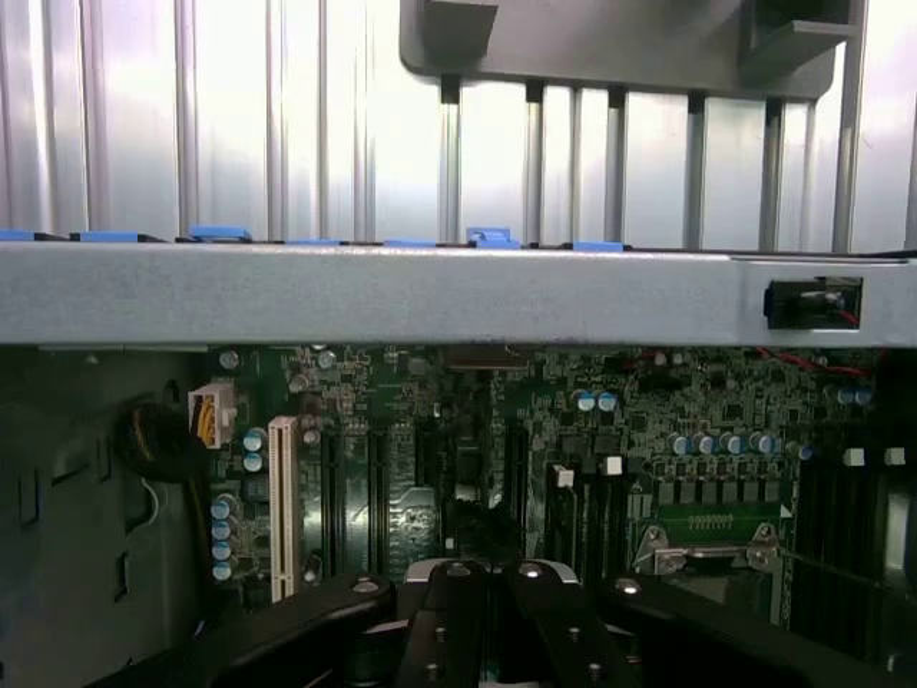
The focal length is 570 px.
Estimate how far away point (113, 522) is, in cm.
18.4
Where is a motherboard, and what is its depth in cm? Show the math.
Position in the image: (651, 459)
Opposite edges: (211, 471), (796, 487)
Size in the image = √((796 - 211)² + (487 - 471)²) = 585 px
True size ≈ 27.3 cm
Distance from the camera = focal length · true size / size in the image = 570 · 27.3 / 585 = 26.6 cm
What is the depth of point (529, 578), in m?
0.108
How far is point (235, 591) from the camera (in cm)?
24.8
